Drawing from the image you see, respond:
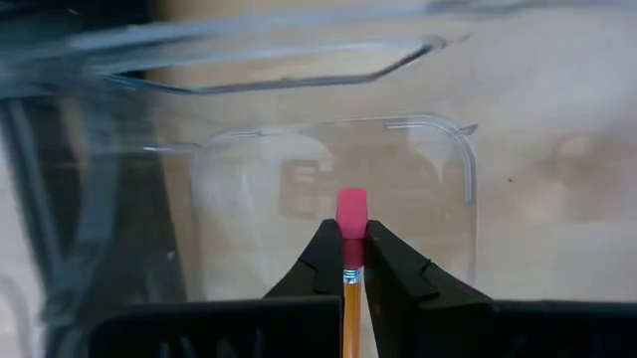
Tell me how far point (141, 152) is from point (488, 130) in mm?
173

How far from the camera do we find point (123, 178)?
0.155 meters

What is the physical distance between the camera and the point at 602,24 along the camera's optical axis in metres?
0.136

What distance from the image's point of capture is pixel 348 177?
16.3 centimetres

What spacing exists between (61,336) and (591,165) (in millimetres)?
233

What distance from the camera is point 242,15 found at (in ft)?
0.519

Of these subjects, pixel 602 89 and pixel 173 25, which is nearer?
pixel 602 89

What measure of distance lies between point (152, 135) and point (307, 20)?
102 millimetres

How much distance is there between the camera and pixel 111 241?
144 mm

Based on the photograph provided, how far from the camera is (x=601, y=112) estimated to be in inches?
5.55

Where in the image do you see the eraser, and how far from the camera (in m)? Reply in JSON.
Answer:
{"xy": [352, 217], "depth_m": 0.099}

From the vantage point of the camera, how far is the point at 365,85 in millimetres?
154

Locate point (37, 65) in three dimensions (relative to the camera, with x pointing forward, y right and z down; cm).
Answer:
(15.4, -13.7, -5.6)

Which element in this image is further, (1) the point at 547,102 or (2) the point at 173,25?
(2) the point at 173,25

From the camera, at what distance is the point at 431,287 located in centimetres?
6.2

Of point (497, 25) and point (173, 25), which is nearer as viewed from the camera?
point (497, 25)

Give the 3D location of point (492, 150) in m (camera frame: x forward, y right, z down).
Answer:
(0.150, 0.080, -0.015)

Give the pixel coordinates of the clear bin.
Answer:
(438, 199)

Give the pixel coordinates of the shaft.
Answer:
[350, 313]
